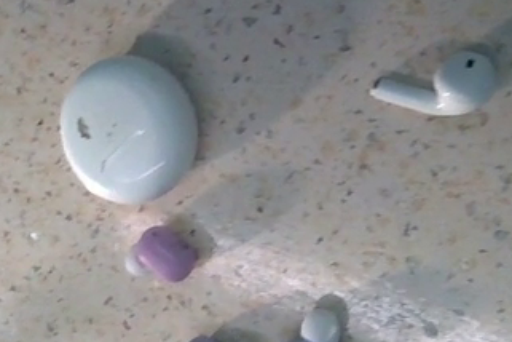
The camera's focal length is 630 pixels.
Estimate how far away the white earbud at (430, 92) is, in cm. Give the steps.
True size: about 2.7 cm
Endpoints: (396, 105), (494, 71)
Size in pixels = sqrt((494 - 396)^2 + (105 - 71)^2) = 104 px
Distance = focal length * true size / size in pixels = 630 * 2.7 / 104 = 16.4 cm
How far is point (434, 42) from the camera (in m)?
0.18
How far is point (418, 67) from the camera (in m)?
0.18
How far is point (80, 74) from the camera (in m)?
0.23
